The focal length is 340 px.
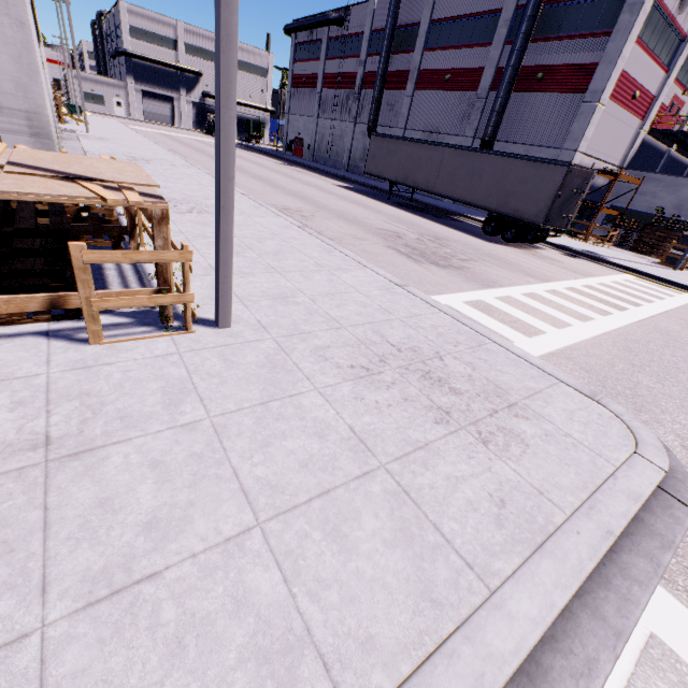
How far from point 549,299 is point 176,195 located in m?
12.8

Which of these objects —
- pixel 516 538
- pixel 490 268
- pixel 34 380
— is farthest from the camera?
pixel 490 268

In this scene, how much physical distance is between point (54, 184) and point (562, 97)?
93.7ft

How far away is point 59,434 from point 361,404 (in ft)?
9.38

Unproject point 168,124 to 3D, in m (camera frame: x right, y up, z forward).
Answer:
(-31.73, 39.68, 62.09)

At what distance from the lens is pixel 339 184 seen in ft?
93.4

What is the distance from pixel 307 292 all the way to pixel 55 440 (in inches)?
177

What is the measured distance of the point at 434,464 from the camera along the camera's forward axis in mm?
3432

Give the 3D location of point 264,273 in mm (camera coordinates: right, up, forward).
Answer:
(-1632, 1454, 7105)

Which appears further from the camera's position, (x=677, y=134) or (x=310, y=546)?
(x=677, y=134)

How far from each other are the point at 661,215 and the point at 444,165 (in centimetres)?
1664

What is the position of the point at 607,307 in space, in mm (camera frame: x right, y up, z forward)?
(8199, 1119, 10688)

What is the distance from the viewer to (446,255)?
42.4 ft

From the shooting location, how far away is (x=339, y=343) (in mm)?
5176

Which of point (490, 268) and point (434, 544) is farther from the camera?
point (490, 268)

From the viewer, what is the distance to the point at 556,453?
12.9 feet

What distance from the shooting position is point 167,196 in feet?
38.2

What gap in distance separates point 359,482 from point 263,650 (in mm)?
1370

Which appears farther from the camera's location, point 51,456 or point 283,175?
point 283,175

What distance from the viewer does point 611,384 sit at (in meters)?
6.25

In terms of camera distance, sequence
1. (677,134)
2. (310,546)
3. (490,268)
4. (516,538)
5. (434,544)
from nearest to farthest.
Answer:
1. (310,546)
2. (434,544)
3. (516,538)
4. (490,268)
5. (677,134)

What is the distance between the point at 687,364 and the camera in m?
7.77

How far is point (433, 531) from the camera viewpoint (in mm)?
2807
